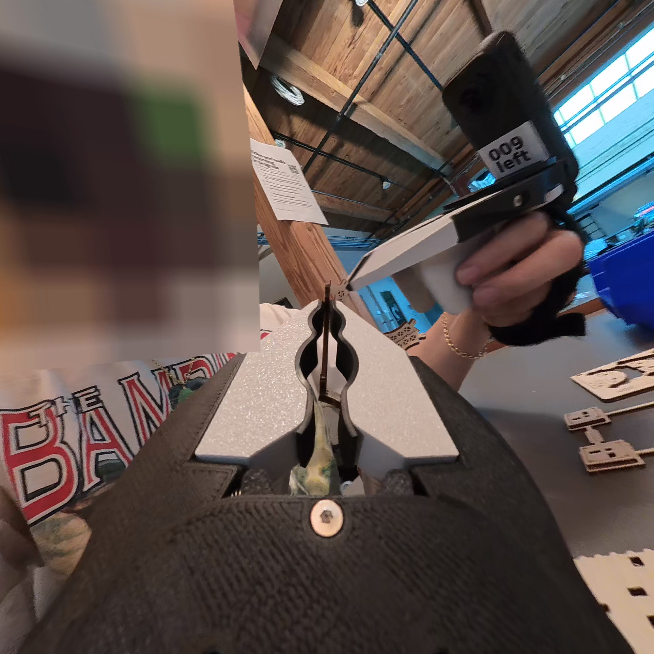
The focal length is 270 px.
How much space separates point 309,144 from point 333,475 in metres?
3.801

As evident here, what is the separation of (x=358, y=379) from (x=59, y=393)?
0.321 m

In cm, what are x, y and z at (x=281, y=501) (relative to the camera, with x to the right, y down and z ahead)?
(-0.9, 3.3, 5.2)

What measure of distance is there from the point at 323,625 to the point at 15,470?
12.26 inches

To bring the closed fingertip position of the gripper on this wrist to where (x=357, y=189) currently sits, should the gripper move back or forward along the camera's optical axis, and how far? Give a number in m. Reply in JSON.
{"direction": "forward", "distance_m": 4.360}

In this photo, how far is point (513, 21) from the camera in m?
3.072

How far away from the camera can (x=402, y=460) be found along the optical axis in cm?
6.3

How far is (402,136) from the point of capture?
11.408ft

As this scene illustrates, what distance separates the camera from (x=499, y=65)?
16.3 cm

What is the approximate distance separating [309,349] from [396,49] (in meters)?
3.915

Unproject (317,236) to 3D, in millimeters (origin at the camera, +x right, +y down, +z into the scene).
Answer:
(-37, -376, 1136)

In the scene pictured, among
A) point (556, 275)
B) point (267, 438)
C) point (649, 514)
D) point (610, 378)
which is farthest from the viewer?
point (610, 378)

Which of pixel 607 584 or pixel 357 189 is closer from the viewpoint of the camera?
pixel 607 584

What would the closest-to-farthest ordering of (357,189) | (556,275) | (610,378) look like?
(556,275)
(610,378)
(357,189)

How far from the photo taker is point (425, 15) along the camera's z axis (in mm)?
2599

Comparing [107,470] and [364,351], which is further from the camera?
[107,470]

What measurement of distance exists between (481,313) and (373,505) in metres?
0.213

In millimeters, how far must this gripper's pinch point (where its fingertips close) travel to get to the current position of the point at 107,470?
258

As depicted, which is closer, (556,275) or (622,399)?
(556,275)

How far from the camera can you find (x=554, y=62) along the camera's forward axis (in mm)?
3728

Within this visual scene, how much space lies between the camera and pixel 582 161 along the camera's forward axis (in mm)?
4793

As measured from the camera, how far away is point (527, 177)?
166 millimetres

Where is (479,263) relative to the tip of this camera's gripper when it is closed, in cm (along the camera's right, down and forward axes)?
(9.3, -2.4, 1.4)

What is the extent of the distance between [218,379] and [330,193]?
185.79 inches

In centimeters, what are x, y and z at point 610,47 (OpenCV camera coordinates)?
(364.4, -359.5, 352.6)

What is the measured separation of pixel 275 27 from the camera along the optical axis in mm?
2177

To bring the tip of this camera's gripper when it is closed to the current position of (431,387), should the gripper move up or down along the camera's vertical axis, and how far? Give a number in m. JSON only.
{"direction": "down", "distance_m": 0.033}
